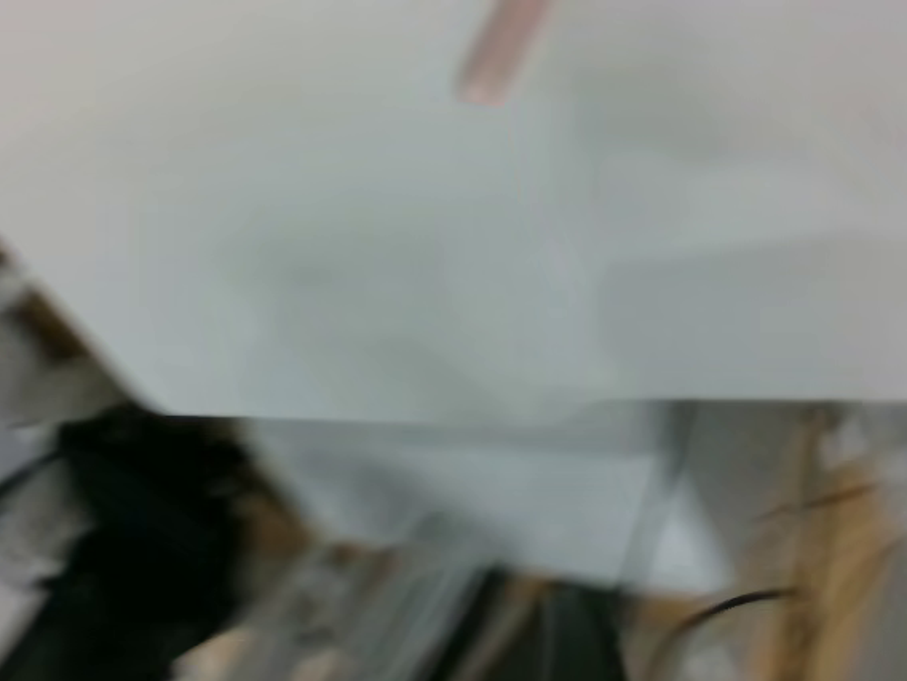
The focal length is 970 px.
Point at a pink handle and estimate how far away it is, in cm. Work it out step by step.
Position in the image: (500, 51)
Opposite edges: (481, 37), (523, 57)
Size in the image = √((523 − 481)² + (57 − 37)²) = 47 px
Physical size ≈ 1.7 cm
Distance = focal length × physical size ÷ size in the image = 970 × 1.7 ÷ 47 = 35.1 cm
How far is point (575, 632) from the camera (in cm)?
10.9
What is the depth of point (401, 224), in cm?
47.6
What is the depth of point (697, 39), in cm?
32.8
